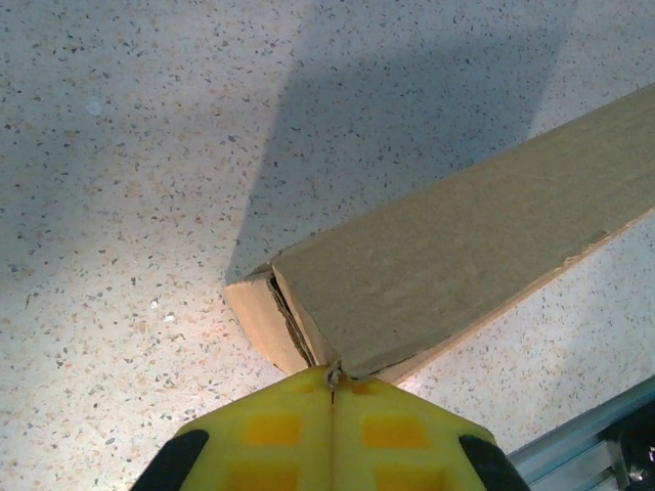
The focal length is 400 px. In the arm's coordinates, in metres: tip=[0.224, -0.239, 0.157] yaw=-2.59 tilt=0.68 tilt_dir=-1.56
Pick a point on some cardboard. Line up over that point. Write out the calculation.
Cardboard: pixel (387, 288)
Where the gripper would land: (249, 335)
Offset right in the picture ≈ 0.015 m
Offset up in the picture ≈ 0.025 m
Picture right, in the arm's axes = (cos(yaw), sin(yaw)) = (cos(-2.59), sin(-2.59)) = (-0.852, -0.524)
Picture up, in the arm's axes = (-sin(yaw), cos(yaw)) = (0.524, -0.852)
Move = offset right × picture right + offset up × picture up = 0.015 × (-0.852, -0.524) + 0.025 × (0.524, -0.852) = (0.000, -0.029) m
Target = tip + move = (0.224, -0.239) + (0.000, -0.029) = (0.224, -0.268) m
Length of the move = √(0.000² + (-0.029)²) = 0.029 m
Already lined up (within 0.02 m)? 0.029 ≥ 0.02, so no
